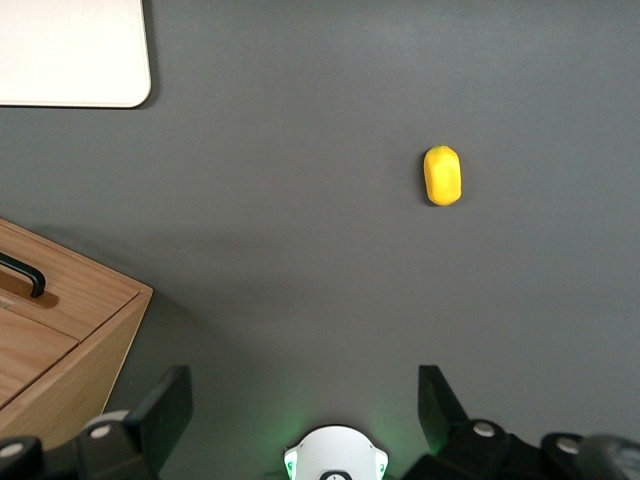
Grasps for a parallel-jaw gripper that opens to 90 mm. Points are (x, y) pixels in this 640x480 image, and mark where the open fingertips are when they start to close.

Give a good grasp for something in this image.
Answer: [[416, 178], [461, 171]]

